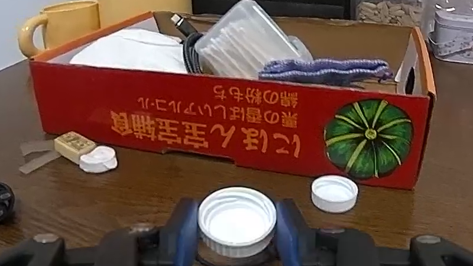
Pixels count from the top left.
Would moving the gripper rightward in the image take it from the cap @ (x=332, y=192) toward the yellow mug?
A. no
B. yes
A
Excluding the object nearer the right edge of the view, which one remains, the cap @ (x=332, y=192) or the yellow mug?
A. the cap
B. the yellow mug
B
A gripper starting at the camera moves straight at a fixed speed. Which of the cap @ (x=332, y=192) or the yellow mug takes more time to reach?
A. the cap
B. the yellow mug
B
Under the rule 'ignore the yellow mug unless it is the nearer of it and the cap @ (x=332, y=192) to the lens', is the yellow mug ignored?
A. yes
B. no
A
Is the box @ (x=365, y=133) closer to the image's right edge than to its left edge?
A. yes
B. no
A
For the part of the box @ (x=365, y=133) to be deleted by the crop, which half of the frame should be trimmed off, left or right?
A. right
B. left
A
